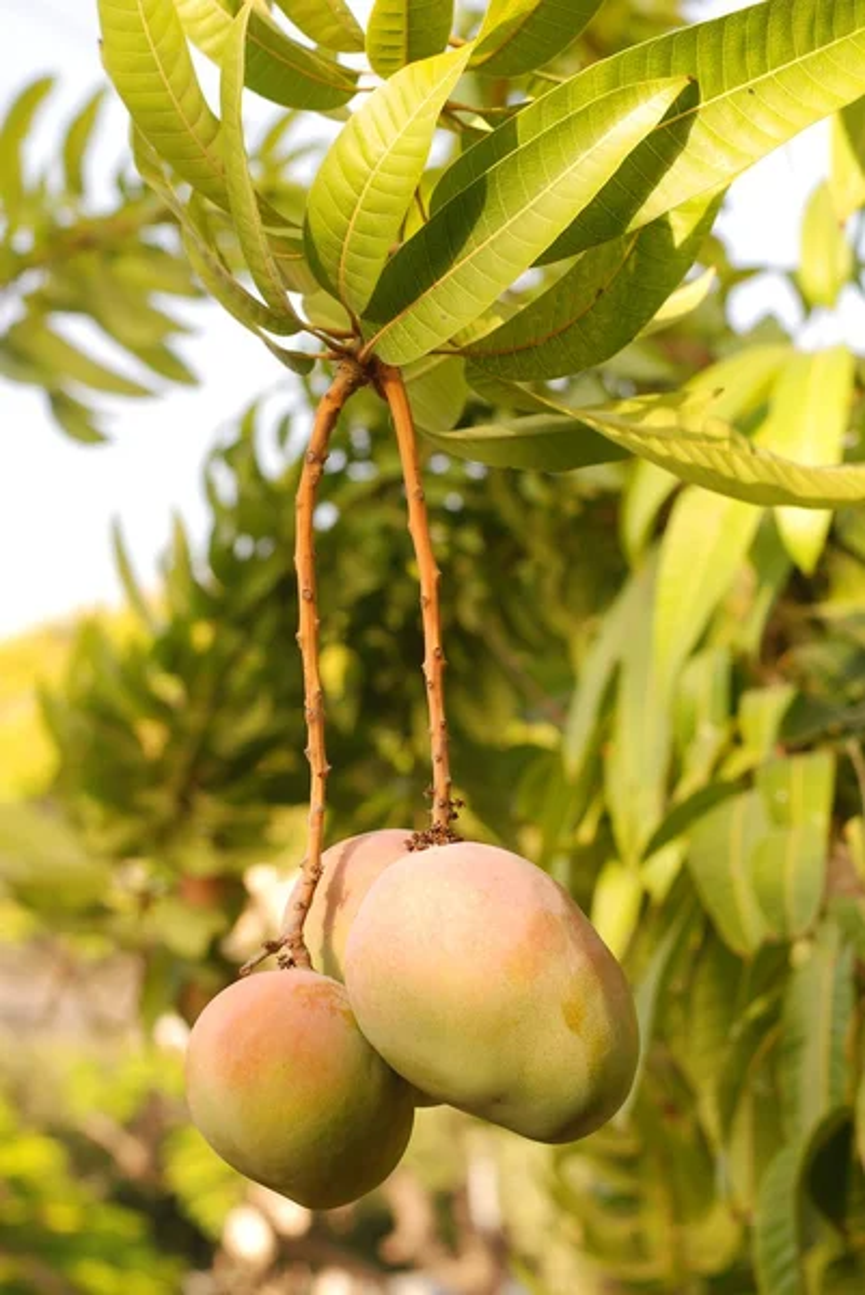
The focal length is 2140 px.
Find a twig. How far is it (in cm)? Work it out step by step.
Pixel: (309, 661)
Opposite edges: (292, 963), (348, 359)
Size in pixels = sqrt((348 - 292)^2 + (963 - 359)^2) = 607 px
Physical size ≈ 19.4 cm
Depth = focal length * physical size / size in pixels = 2140 * 19.4 / 607 = 68.4 cm
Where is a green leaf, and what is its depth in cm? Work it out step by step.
Pixel: (505, 223)
Opposite edges: (367, 348), (682, 80)
Size in pixels = sqrt((682 - 367)^2 + (348 - 80)^2) = 414 px
Physical size ≈ 12.9 cm
Depth = focal length * physical size / size in pixels = 2140 * 12.9 / 414 = 66.7 cm
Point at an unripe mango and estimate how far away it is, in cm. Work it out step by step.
Pixel: (492, 991)
Opposite edges: (378, 879), (613, 1112)
Size in pixels = sqrt((613 - 378)^2 + (1112 - 879)^2) = 331 px
Physical size ≈ 9.8 cm
Depth = focal length * physical size / size in pixels = 2140 * 9.8 / 331 = 63.4 cm
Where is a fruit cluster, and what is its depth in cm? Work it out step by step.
Pixel: (413, 1021)
Opposite edges: (193, 1108), (607, 948)
Size in pixels = sqrt((607 - 193)^2 + (1108 - 948)^2) = 444 px
Physical size ≈ 13.5 cm
Depth = focal length * physical size / size in pixels = 2140 * 13.5 / 444 = 65.1 cm
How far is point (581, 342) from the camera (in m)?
0.725
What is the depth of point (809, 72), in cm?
66.4
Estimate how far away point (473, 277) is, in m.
0.674
